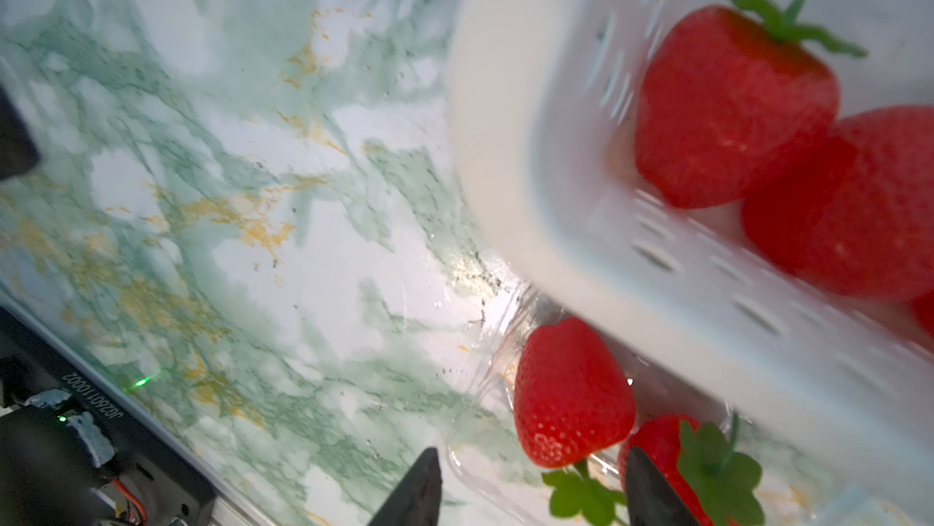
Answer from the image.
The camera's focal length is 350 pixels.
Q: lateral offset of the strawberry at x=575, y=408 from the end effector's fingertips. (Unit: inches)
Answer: The TCP must translate sideways to align with the strawberry at x=575, y=408, by 0.7 in to the right.
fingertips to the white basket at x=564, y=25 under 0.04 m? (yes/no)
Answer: no
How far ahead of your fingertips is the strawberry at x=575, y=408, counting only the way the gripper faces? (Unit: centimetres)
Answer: Along the gripper's pointing direction, the strawberry at x=575, y=408 lies ahead of the fingertips by 1.7 cm.
